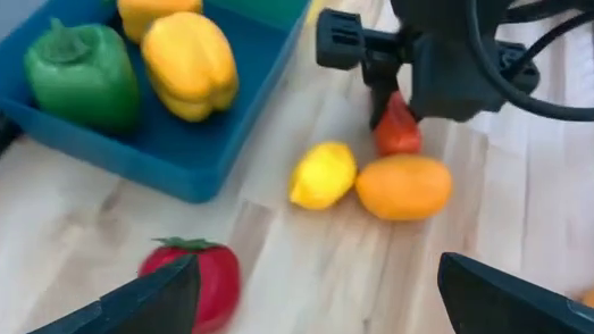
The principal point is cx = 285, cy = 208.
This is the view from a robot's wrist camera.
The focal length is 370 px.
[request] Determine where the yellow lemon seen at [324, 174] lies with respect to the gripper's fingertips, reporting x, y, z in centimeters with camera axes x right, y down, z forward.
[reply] [1.9, -4.5, 17.7]
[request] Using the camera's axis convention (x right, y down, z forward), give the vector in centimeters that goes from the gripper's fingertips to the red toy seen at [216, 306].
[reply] [-5.2, 4.0, 11.2]
